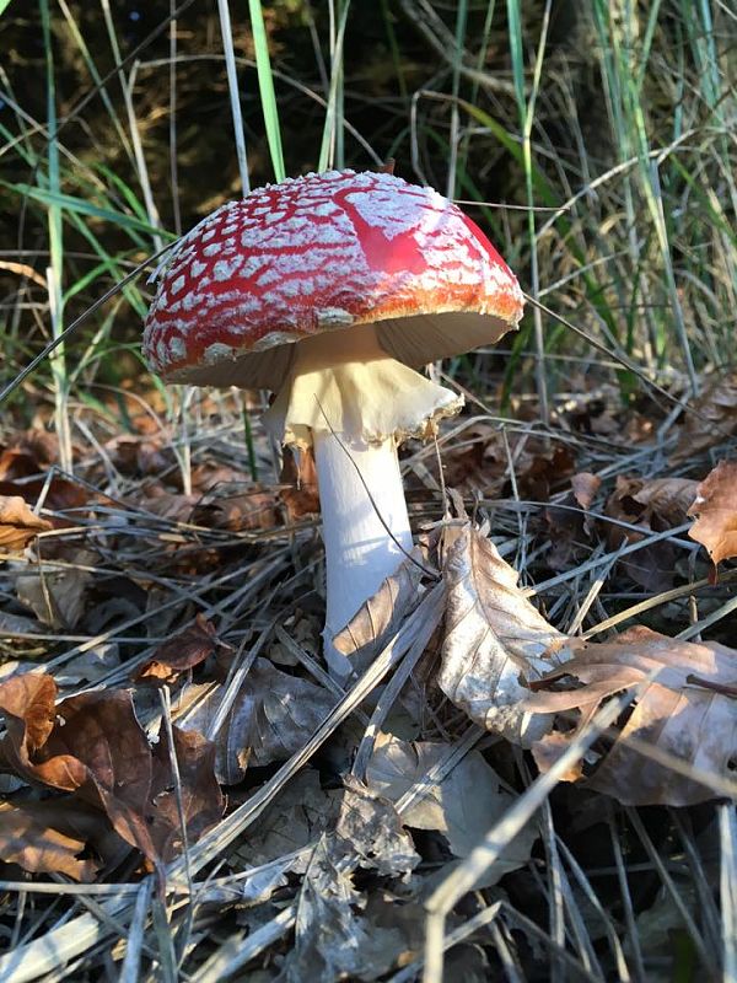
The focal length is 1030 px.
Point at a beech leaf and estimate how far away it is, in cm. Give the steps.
Pixel: (494, 640)
Edge pixels: (467, 522), (516, 741)
Size in pixels = √((516 − 467)² + (741 − 522)²) = 224 px
Physical size ≈ 5.7 cm
Distance = focal length × physical size ÷ size in pixels = 1030 × 5.7 ÷ 224 = 26.2 cm
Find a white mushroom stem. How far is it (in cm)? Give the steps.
Pixel: (355, 457)
Edge pixels: (348, 671), (358, 327)
Size in pixels = √((358 − 348)² + (671 − 327)²) = 344 px
Physical size ≈ 10.4 cm
Distance = focal length × physical size ÷ size in pixels = 1030 × 10.4 ÷ 344 = 31.1 cm
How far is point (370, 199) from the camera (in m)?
0.264
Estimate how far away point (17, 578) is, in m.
0.370
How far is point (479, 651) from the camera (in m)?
0.261
